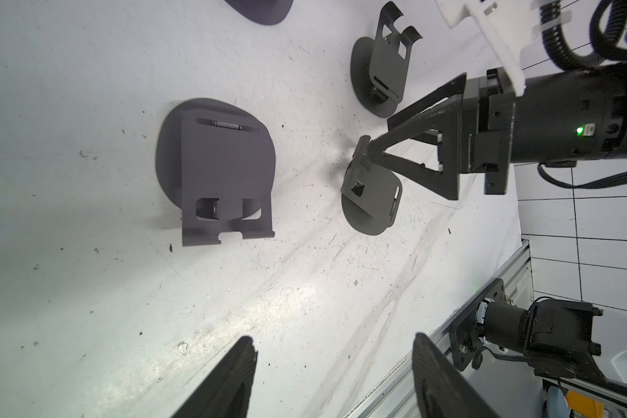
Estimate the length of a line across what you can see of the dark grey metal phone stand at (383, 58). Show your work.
True size: about 6.8 cm
Edges: (352, 48), (408, 66)
Size in pixels = sqrt((408 - 352)^2 + (66 - 48)^2) = 59 px
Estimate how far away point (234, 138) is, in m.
0.169
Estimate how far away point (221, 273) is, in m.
0.180
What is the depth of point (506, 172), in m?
0.160
